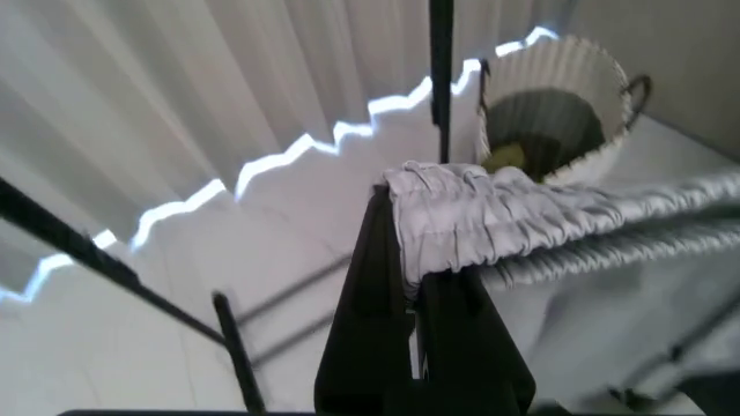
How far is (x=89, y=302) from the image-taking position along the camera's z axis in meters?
1.23

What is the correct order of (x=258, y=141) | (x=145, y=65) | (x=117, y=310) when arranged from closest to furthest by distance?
(x=145, y=65) → (x=117, y=310) → (x=258, y=141)

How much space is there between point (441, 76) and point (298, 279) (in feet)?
2.45

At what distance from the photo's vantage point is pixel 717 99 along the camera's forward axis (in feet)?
3.81

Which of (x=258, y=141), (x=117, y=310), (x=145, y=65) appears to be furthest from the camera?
(x=258, y=141)

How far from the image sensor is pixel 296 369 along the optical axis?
1010 millimetres

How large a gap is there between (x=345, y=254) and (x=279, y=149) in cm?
53.8

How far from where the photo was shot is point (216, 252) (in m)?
1.28

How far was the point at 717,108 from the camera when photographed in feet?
3.84

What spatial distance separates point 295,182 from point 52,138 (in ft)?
2.38

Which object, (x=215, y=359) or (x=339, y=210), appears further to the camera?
(x=339, y=210)

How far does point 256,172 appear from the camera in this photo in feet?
4.79

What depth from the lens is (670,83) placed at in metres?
1.26

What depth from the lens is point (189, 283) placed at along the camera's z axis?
4.007ft

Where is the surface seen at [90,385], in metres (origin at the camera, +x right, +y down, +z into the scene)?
(-0.798, 0.509, 1.069)

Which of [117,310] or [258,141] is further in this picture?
[258,141]

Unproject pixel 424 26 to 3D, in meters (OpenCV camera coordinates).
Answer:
(0.213, -0.676, 1.376)

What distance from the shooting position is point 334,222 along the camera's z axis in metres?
1.28

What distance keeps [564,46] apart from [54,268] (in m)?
1.78

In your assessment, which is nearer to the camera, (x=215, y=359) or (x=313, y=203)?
(x=215, y=359)

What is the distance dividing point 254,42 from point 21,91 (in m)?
0.61

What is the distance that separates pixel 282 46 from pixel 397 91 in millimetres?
537

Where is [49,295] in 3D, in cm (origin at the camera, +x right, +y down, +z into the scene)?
(-108.3, 29.3, 126.1)
